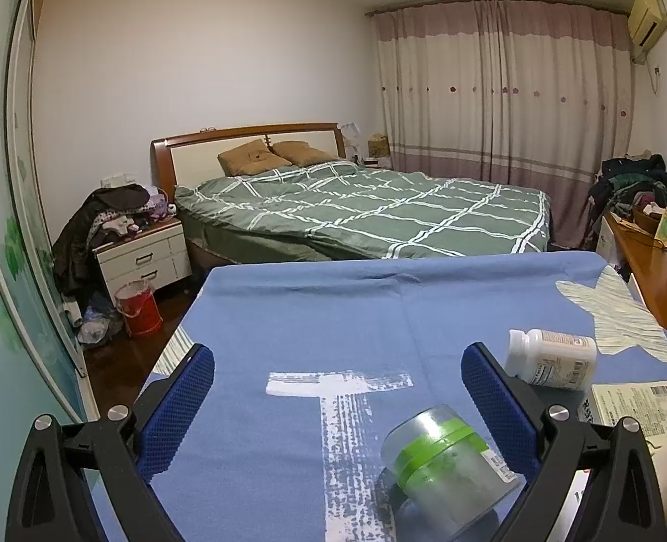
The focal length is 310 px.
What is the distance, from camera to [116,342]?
1410 millimetres

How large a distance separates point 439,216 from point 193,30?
2237 mm

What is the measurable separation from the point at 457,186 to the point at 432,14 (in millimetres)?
2218

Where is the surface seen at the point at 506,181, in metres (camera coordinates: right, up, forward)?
(1.691, 0.866, 2.555)

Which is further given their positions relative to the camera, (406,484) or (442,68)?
(442,68)

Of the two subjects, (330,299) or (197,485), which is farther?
(330,299)

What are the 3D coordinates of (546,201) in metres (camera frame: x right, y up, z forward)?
(1.402, 0.447, 1.622)

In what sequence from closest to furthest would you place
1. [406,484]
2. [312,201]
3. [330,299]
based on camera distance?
1. [406,484]
2. [330,299]
3. [312,201]

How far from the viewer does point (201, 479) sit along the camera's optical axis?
0.155 m

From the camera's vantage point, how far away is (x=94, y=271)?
1.376 meters

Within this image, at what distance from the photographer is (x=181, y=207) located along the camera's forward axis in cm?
174.7

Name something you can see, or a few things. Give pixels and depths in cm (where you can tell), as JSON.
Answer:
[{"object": "printed label", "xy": [635, 399]}, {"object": "white pill bottle", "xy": [553, 359], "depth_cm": 18.9}, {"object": "blue tablecloth", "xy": [336, 314], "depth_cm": 32.8}, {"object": "green band", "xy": [411, 460]}]

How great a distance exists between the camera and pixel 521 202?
1508 mm

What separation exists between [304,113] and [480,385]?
2980 mm

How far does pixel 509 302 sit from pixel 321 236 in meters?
0.816

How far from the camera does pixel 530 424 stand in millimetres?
62

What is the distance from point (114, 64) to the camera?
130.2cm

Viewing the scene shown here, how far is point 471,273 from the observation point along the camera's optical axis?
14.80 inches
